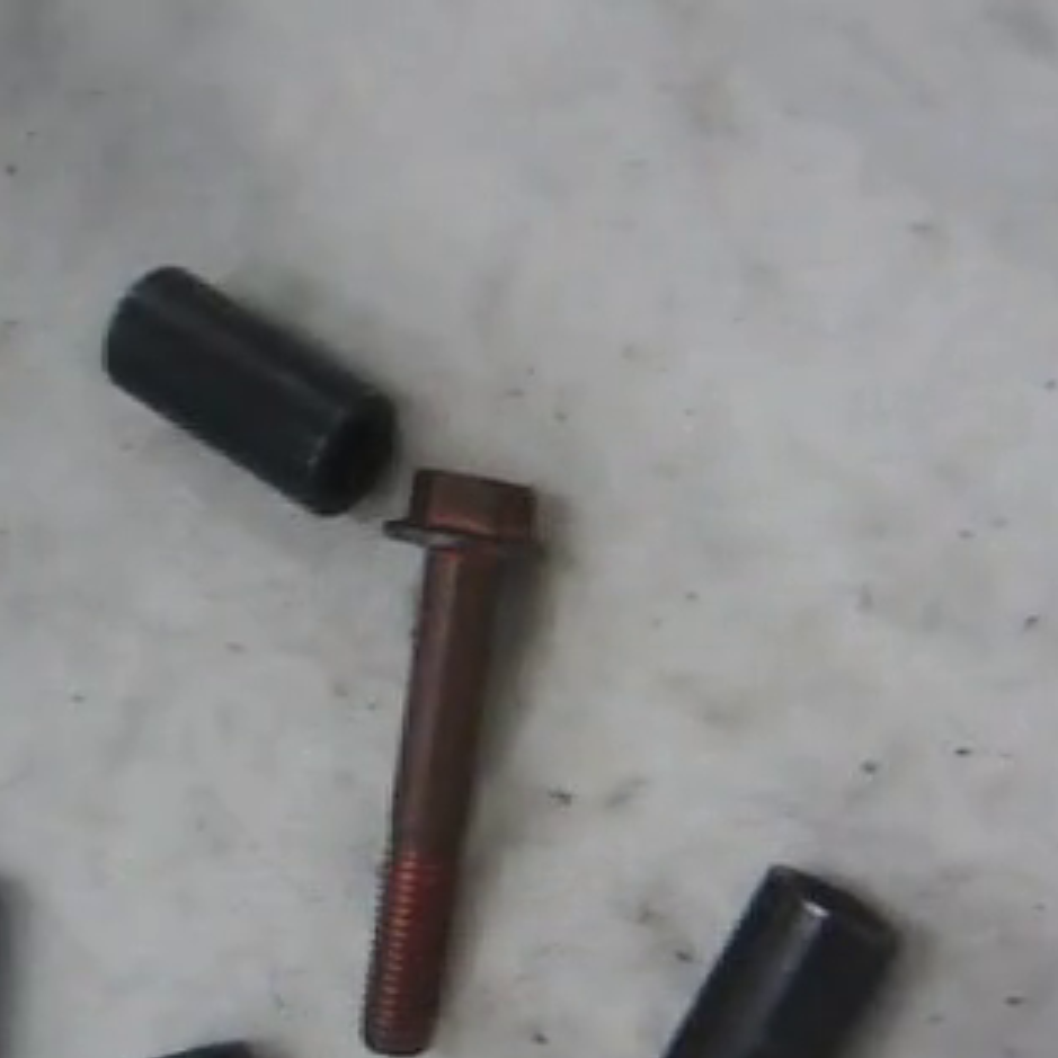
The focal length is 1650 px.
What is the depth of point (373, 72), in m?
0.212
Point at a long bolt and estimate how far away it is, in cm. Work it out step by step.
Location: (474, 525)
Edges: (435, 1028), (466, 478)
Span in pixels = √((466 − 435)² + (1028 − 478)²) = 551 px
Physical span ≈ 6.9 cm
Depth = focal length × physical span / span in pixels = 1650 × 6.9 / 551 = 20.7 cm
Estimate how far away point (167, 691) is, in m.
0.221
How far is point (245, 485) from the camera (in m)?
0.217
